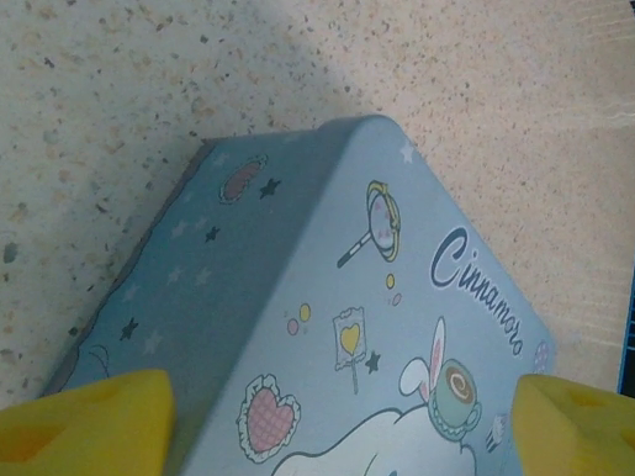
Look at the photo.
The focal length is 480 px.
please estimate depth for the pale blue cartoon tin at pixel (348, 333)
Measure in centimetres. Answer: Estimated at 11.8 cm.
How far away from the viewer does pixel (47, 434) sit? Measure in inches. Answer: Somewhere near 2.9 in.
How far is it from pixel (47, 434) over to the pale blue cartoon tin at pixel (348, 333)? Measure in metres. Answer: 0.066 m
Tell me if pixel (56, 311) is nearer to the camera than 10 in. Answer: yes
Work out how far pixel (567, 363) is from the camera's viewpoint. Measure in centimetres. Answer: It's roughly 46.8 cm from the lens.
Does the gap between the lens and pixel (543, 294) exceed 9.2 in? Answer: yes
